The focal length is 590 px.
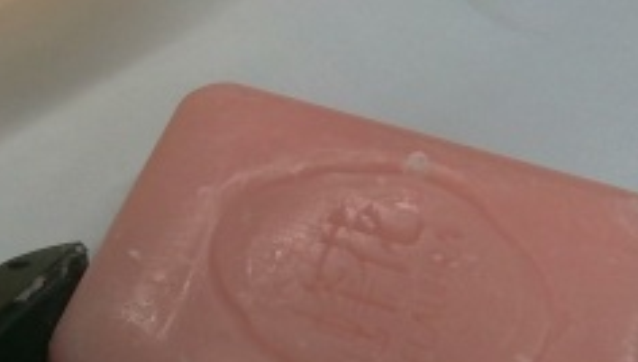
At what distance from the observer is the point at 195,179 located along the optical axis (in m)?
0.081

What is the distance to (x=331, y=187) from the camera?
79mm

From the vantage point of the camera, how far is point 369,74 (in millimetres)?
126

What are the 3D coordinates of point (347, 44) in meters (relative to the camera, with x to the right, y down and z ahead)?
(0.006, -0.029, 0.130)

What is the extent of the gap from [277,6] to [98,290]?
8.6 cm

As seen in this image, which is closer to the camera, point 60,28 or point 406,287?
point 406,287

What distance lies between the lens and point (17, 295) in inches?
2.68

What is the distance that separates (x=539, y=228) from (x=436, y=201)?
0.014 m

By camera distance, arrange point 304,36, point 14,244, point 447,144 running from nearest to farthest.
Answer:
point 447,144, point 14,244, point 304,36

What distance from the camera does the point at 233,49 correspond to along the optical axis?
12.9 centimetres

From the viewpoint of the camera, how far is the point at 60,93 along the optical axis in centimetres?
12.3

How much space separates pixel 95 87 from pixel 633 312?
106mm

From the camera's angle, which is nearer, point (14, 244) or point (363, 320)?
point (363, 320)

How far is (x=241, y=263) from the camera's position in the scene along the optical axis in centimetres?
7.5

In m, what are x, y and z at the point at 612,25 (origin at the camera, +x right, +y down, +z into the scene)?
(0.064, -0.034, 0.132)

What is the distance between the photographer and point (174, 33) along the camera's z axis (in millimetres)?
131

